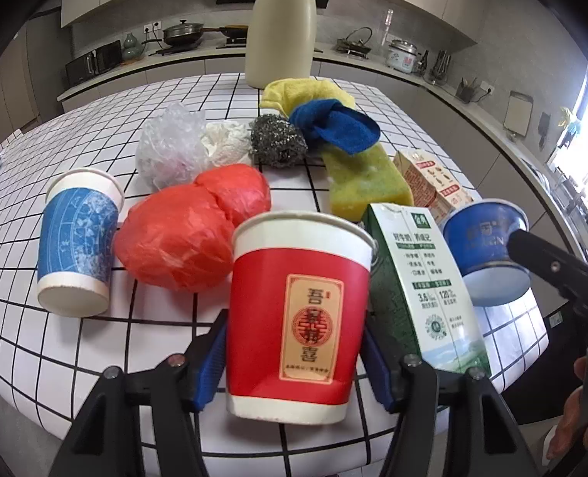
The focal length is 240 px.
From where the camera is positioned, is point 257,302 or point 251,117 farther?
point 251,117

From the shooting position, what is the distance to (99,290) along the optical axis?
0.318ft

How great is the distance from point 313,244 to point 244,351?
4.8 centimetres

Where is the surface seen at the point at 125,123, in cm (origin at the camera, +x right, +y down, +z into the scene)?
(-27.4, -19.5, 28.0)

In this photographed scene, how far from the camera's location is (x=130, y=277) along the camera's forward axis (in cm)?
13.2

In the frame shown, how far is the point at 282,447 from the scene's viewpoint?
0.277 feet

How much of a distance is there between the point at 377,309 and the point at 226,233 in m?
0.098

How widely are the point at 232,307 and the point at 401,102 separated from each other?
2.056 meters

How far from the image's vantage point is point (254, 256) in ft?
0.294

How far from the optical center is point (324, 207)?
0.197 m

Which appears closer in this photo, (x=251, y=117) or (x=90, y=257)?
(x=90, y=257)

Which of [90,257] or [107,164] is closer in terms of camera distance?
[90,257]

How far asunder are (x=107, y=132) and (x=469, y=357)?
1.630 feet

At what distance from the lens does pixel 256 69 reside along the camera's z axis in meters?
0.345

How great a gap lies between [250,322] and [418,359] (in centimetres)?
6.6

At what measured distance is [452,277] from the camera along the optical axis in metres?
0.119

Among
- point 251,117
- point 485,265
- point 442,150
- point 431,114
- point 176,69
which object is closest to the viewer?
point 485,265

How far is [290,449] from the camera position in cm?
8.4

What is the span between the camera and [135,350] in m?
0.104

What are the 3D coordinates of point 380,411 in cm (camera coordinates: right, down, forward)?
(5.0, 9.7, 9.9)

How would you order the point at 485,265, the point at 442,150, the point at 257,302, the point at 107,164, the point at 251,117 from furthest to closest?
the point at 442,150
the point at 251,117
the point at 107,164
the point at 485,265
the point at 257,302

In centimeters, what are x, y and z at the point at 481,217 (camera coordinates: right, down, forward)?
(12.8, -1.7, 12.3)

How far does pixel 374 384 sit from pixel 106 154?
14.27 inches
